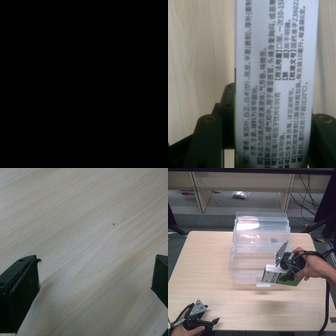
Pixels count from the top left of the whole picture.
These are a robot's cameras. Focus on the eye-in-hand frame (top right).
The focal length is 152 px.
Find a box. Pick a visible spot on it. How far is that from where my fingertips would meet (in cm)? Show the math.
Where the fingertips would meet: pixel (255, 95), depth ≈ 11.2 cm
Box: pixel (276, 78), depth ≈ 6.1 cm
Ahead = object depth - fingertip depth = 6.1 - 11.2 = -5.1 cm
Right of the fingertips ≈ 0.4 cm
Down from the fingertips ≈ -1.1 cm
Distance = √(ahead² + right² + down²) = √((-5.1)² + 0.4² + (-1.1)²) = 5.2 cm
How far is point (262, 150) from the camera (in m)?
0.066
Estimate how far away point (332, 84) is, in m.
0.292
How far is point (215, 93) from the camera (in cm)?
27.6
